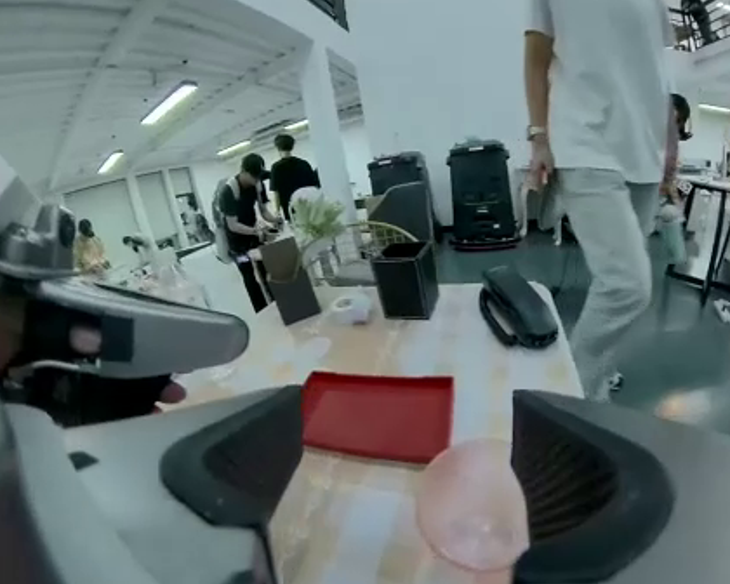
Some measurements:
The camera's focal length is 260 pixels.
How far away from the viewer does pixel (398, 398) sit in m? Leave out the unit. 0.31
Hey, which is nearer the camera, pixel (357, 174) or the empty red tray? empty red tray
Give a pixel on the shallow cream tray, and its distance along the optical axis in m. not found
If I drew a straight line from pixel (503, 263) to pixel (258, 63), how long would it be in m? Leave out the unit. 3.40
